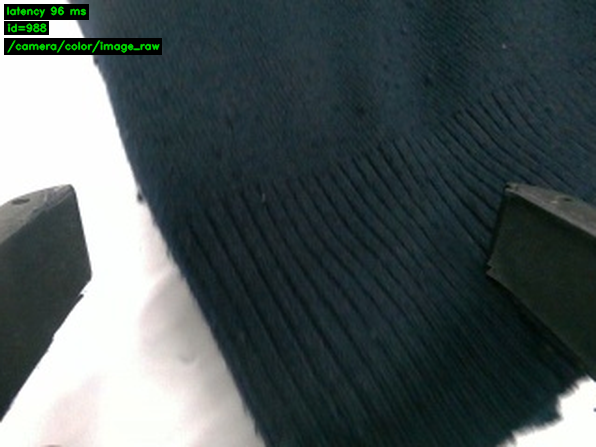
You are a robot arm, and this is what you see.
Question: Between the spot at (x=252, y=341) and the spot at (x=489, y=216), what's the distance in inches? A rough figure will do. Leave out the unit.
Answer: 3

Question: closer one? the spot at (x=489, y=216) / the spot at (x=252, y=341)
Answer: spot at (x=252, y=341)

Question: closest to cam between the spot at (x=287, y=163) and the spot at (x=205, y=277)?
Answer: spot at (x=205, y=277)

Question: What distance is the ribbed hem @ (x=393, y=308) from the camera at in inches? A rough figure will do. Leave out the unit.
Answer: 4

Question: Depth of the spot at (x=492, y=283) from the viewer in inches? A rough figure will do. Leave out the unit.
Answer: 4

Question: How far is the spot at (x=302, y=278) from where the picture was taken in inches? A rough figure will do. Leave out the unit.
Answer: 4

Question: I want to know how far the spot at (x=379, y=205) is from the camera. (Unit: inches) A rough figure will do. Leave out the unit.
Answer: 4

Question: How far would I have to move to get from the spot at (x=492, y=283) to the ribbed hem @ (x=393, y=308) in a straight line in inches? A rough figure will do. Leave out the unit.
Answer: 1

